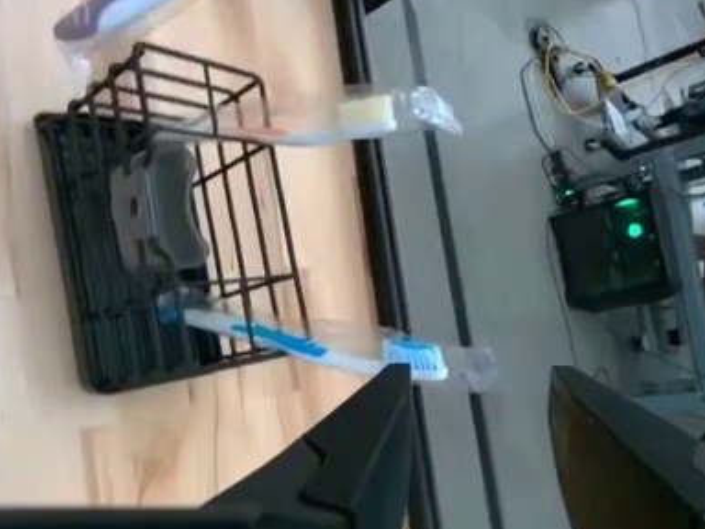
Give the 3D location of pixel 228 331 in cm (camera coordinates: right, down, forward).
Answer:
(-6.5, 3.6, 32.6)

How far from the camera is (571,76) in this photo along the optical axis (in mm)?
3429

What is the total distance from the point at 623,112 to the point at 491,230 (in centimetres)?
171.4

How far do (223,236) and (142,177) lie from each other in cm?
14.0

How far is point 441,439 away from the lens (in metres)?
1.89

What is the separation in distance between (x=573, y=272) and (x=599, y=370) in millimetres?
536

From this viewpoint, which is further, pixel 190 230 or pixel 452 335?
pixel 452 335

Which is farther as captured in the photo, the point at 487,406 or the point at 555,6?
the point at 555,6

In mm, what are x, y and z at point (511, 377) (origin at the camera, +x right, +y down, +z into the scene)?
(629, 446, 2292)

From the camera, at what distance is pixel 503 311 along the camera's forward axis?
2.38 meters

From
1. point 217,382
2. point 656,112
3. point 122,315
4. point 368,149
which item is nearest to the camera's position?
point 122,315

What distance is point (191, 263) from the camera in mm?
291

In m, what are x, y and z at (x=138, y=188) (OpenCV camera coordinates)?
(-0.095, -0.034, 0.284)

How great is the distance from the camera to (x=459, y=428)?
1.98 meters

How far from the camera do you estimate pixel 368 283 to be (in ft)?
1.69

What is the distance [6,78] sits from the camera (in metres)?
0.35

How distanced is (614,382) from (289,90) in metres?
3.01

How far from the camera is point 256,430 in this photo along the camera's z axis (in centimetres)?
40.4

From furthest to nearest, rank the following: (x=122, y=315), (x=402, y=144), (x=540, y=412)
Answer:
(x=540, y=412) > (x=402, y=144) > (x=122, y=315)

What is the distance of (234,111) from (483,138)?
239.8 cm

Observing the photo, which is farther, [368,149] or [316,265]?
[368,149]

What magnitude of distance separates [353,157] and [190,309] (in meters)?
0.24

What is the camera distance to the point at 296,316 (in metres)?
0.45
